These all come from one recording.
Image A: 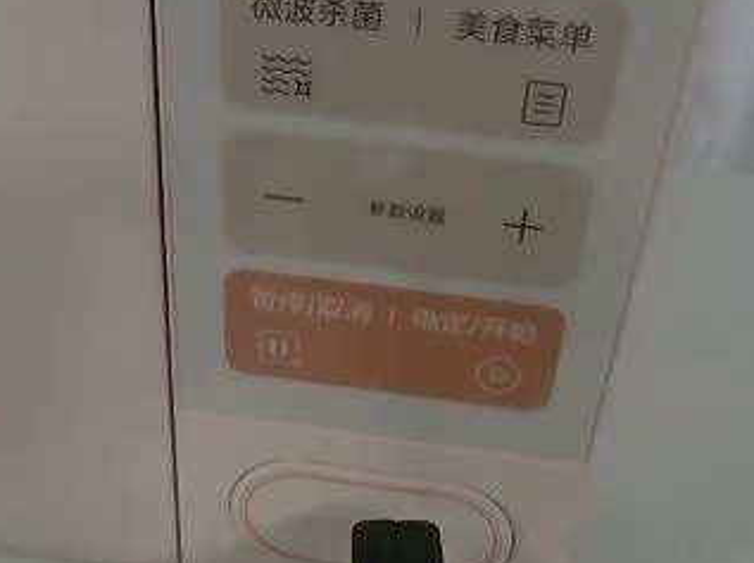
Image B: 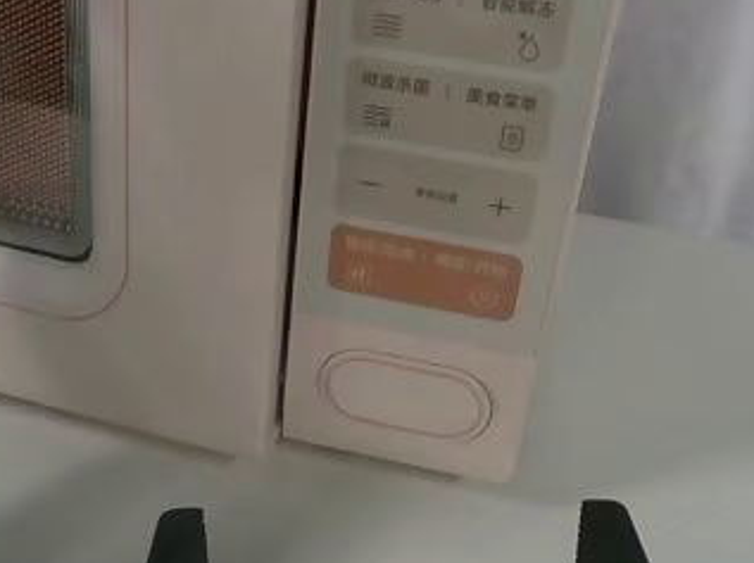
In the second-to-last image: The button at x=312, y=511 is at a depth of 19.0 centimetres.
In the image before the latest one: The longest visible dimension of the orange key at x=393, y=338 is 5.9 centimetres.
